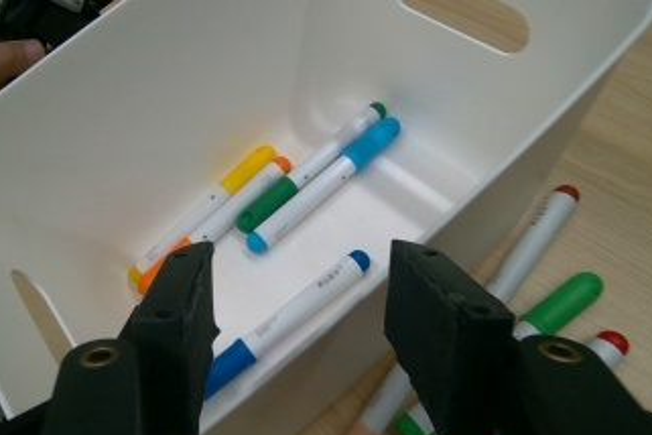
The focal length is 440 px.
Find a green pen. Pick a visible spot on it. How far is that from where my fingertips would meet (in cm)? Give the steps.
Where the fingertips would meet: pixel (298, 269), depth ~ 11.2 cm
Green pen: pixel (295, 179), depth ~ 30.3 cm
Ahead = object depth - fingertip depth = 30.3 - 11.2 = 19.1 cm
Right of the fingertips ~ 1.3 cm
Down from the fingertips ~ -5.0 cm
Straight-line distance = sqrt(ahead**2 + right**2 + down**2) = sqrt(19.1**2 + 1.3**2 + (-5.0)**2) = 19.8 cm
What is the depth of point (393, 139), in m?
0.301
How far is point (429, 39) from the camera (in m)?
0.248
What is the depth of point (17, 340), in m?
0.165
